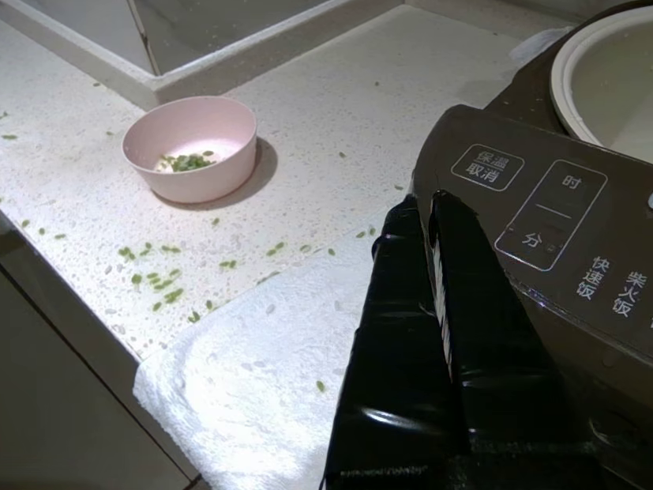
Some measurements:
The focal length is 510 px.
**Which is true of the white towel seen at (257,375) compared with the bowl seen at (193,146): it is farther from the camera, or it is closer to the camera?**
Closer

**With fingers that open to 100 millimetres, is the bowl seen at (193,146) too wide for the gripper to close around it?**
Yep

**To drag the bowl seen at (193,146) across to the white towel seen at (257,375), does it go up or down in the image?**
Down

